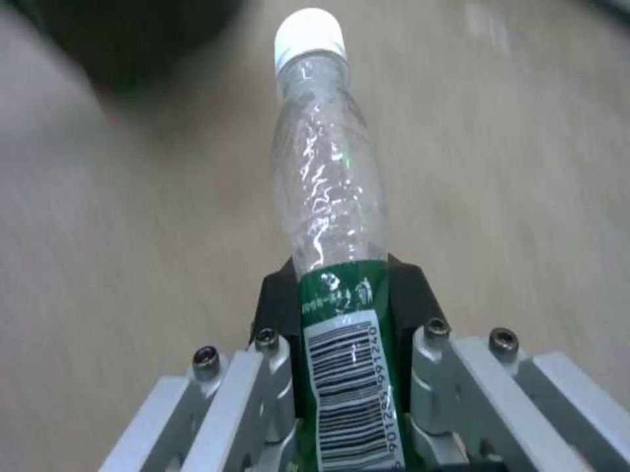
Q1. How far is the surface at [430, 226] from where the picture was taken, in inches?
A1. 15.9 inches

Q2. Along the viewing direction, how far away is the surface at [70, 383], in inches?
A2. 10.2 inches

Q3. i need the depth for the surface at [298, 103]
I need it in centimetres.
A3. 13.7 centimetres

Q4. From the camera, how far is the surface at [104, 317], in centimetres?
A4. 28.7 centimetres

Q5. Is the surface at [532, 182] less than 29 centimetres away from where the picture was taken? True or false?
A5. false

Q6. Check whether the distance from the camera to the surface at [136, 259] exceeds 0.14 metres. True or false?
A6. true

